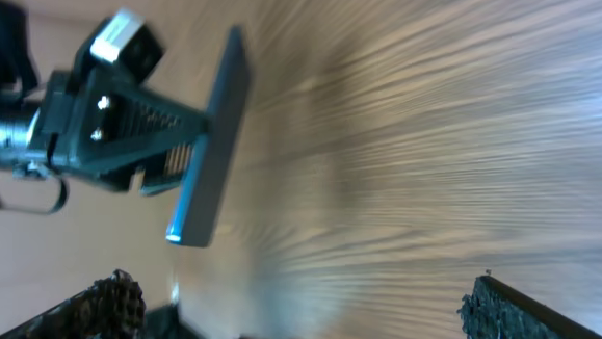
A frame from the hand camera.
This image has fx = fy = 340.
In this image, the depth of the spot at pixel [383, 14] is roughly 27.8 cm.
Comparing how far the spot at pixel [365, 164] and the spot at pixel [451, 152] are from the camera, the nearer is the spot at pixel [451, 152].
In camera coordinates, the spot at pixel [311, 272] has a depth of 40.4 cm.
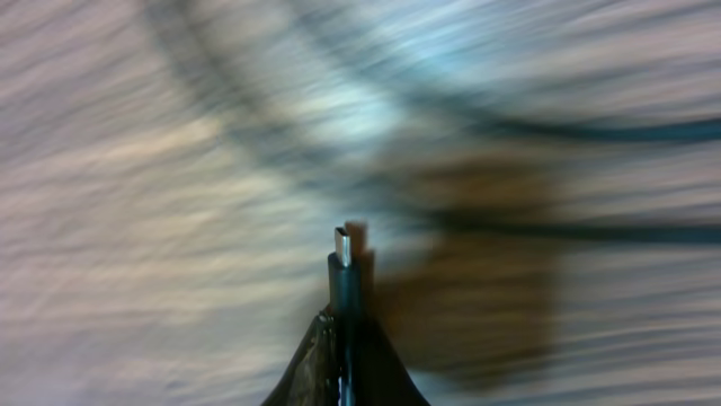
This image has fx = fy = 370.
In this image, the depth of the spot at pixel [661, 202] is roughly 7.8 cm.
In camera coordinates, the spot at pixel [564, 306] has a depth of 8.6 cm.
